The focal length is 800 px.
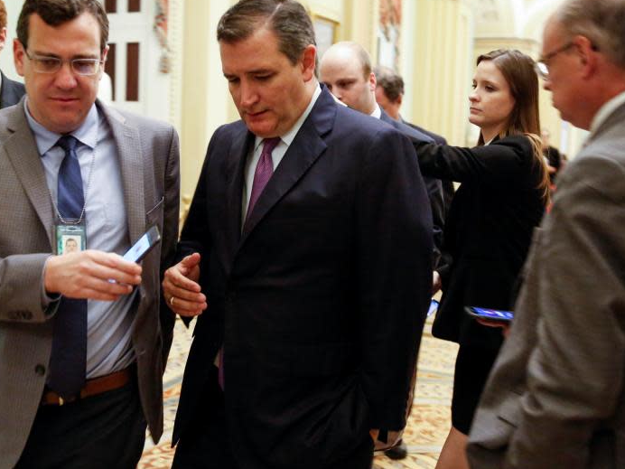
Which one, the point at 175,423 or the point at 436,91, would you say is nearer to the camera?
the point at 175,423

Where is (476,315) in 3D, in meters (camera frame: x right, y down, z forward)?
(0.37, 0.19, 1.84)

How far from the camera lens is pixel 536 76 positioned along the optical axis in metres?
2.78

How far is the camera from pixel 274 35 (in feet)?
6.49

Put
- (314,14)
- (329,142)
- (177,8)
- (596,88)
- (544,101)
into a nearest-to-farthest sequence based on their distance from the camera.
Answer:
(596,88)
(329,142)
(177,8)
(314,14)
(544,101)

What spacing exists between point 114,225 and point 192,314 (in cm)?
30

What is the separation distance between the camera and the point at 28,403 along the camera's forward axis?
73.5 inches

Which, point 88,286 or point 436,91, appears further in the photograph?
point 436,91

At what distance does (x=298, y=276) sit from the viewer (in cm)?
198

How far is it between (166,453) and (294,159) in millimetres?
2561

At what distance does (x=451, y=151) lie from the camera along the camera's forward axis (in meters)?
2.80

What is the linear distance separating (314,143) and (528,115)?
3.74 feet

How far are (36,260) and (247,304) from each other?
533 mm

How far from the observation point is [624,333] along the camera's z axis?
1445 millimetres

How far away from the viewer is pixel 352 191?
6.47 feet

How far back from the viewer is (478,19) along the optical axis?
19.7m

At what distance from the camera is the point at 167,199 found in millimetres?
2247

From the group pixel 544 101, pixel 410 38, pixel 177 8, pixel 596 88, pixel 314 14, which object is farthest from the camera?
pixel 544 101

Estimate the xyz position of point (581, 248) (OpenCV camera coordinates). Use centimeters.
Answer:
(48, 2, 144)

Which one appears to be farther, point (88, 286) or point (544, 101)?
point (544, 101)

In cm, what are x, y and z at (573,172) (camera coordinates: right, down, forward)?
(48, -11, 148)

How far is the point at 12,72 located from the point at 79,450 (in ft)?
13.1

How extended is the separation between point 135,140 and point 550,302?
1.15 meters
